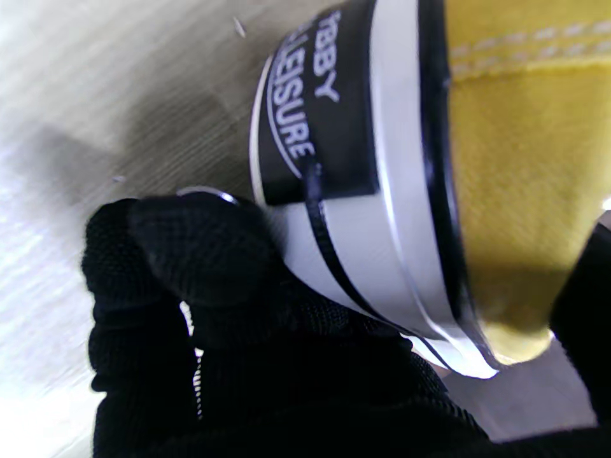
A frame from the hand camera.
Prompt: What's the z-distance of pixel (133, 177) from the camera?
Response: about 83 millimeters

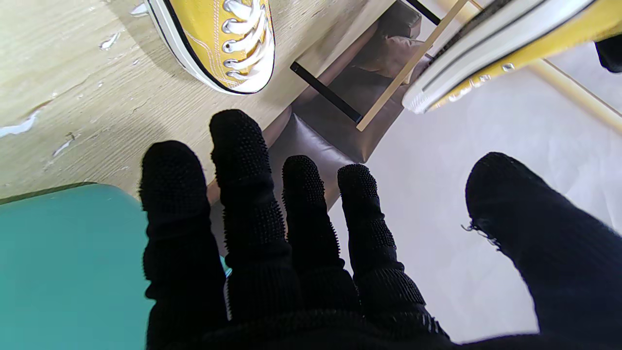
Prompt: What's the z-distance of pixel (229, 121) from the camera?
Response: about 78 millimeters

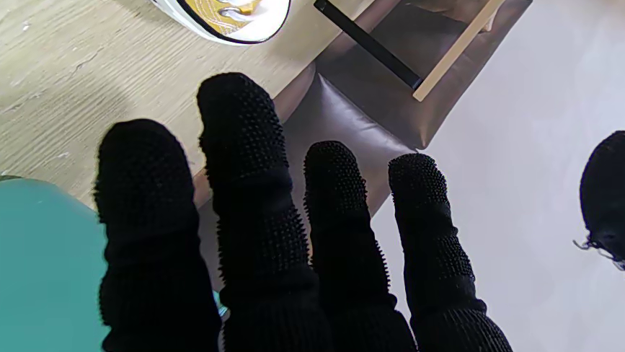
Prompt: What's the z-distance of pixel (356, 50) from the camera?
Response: about 621 millimeters

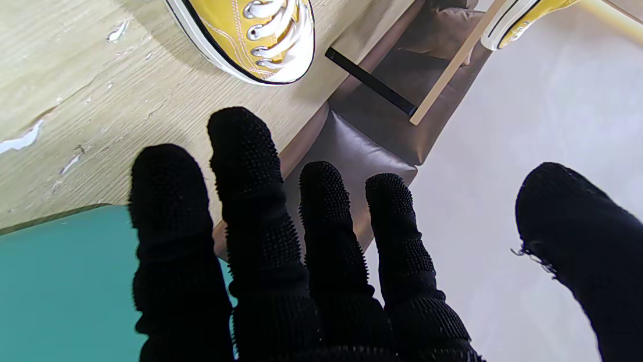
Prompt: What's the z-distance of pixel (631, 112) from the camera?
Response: about 603 millimeters

